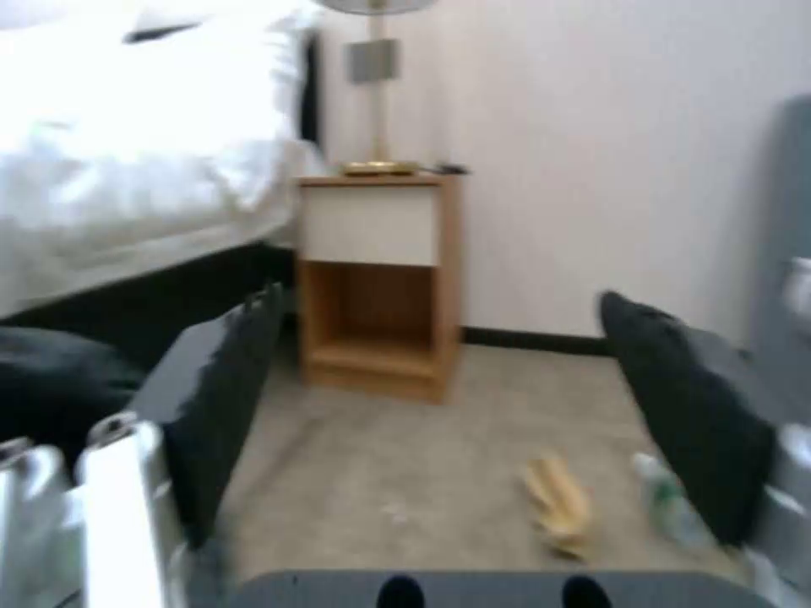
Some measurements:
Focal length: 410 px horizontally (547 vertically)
**Question:** Hey, how wide's the crumpled tan paper at [558, 505]? Roughly is fine. Spell it out.
**Answer:** Eleven centimetres

**Question:** distance from the crumpled tan paper at [558, 505] to the wooden nightstand at [379, 279]? Roughly is fine. Spell it out.
**Answer:** Eighty-four centimetres

**Question:** Would you say the wooden nightstand at [379, 279] or the crumpled tan paper at [558, 505] is farther from the camera?
**Answer:** The wooden nightstand

